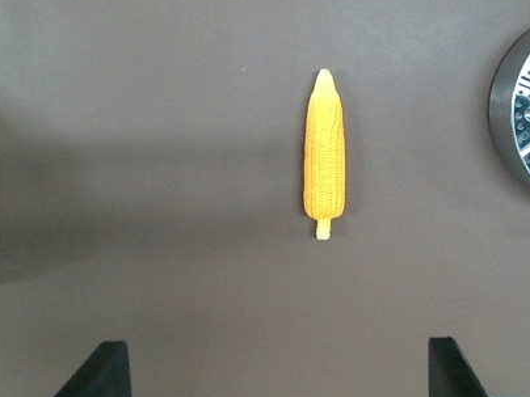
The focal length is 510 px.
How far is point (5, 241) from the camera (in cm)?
66.6
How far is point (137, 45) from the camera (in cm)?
62.3
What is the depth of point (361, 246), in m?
0.66
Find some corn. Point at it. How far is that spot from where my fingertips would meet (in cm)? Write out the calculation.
Where the fingertips would meet: at (280, 346), depth ≈ 16.4 cm
Corn: at (324, 195), depth ≈ 60.5 cm
Ahead = object depth - fingertip depth = 60.5 - 16.4 = 44.1 cm
Right of the fingertips ≈ 2.3 cm
Down from the fingertips ≈ -1.9 cm
Straight-line distance = √(ahead² + right² + down²) = √(44.1² + 2.3² + (-1.9)²) = 44.2 cm
